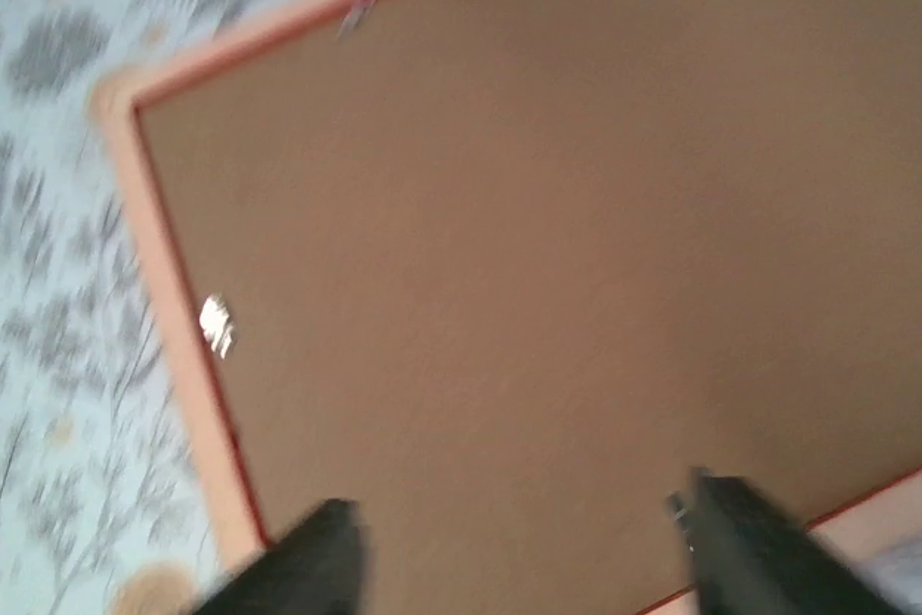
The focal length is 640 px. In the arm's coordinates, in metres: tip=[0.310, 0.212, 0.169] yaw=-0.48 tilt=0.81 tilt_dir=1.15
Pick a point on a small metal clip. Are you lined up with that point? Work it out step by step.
Small metal clip: at (216, 317)
Spot straight below the gripper: (556, 544)
Error right in the image ≈ -0.150 m
Error up in the image ≈ 0.095 m
Image right, in the arm's axes = (cos(yaw), sin(yaw)) = (cos(-0.48), sin(-0.48)) = (0.887, -0.462)
Image up, in the arm's axes = (-sin(yaw), cos(yaw)) = (0.462, 0.887)
Move = error right × image right + error up × image up = -0.150 × (0.887, -0.462) + 0.095 × (0.462, 0.887) = (-0.089, 0.154) m
New position = tip + move = (0.310, 0.212) + (-0.089, 0.154) = (0.221, 0.366) m
Length of the move = √((-0.089)² + 0.154²) = 0.178 m
Lined up (within 0.02 m)? 0.178 ≥ 0.02, so no
